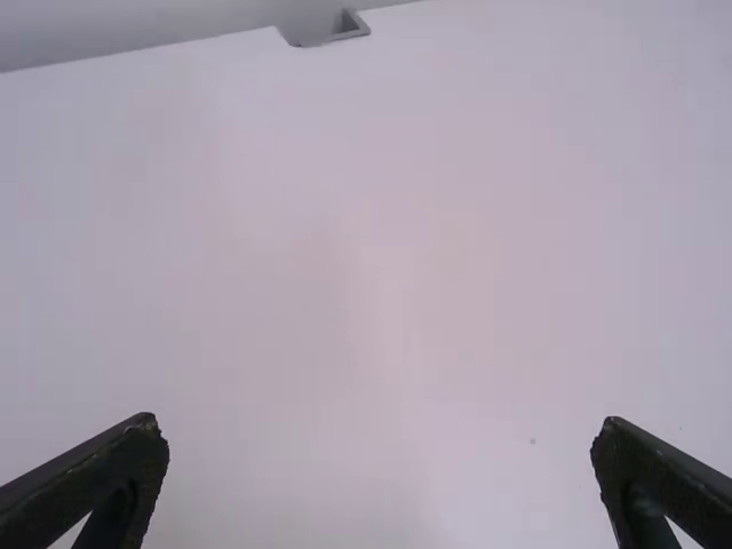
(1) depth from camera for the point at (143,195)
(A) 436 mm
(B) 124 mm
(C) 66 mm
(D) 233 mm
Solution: (D) 233 mm
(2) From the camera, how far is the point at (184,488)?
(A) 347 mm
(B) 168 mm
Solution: (B) 168 mm
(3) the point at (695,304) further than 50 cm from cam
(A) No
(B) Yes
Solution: (A) No
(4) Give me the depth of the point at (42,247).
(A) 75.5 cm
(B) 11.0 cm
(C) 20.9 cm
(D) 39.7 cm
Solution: (C) 20.9 cm
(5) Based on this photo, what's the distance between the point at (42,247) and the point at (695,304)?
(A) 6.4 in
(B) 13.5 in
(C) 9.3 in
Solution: (B) 13.5 in
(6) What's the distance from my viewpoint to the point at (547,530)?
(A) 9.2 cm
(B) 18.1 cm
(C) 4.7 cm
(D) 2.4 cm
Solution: (B) 18.1 cm
